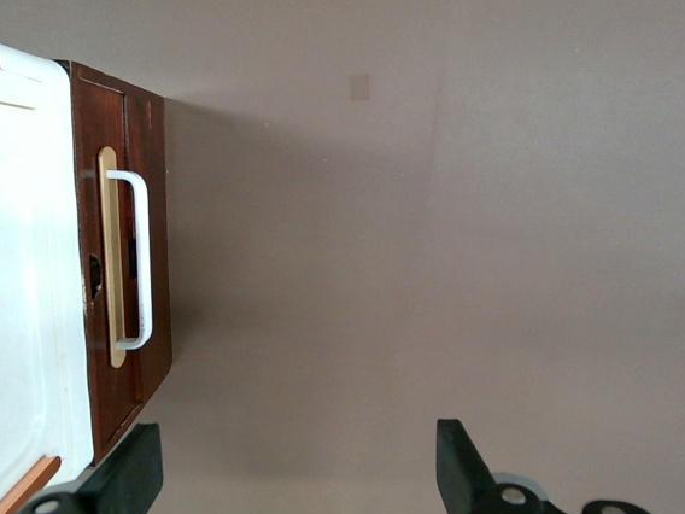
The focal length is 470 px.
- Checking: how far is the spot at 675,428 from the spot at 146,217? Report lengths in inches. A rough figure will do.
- 29 in.
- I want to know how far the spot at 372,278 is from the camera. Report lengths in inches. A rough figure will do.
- 24 in.
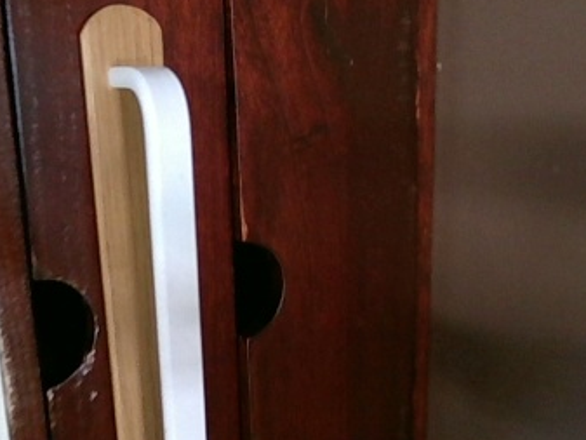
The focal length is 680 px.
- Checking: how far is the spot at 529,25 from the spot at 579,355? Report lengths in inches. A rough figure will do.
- 5 in.
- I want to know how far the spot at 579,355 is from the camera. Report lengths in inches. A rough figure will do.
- 11 in.
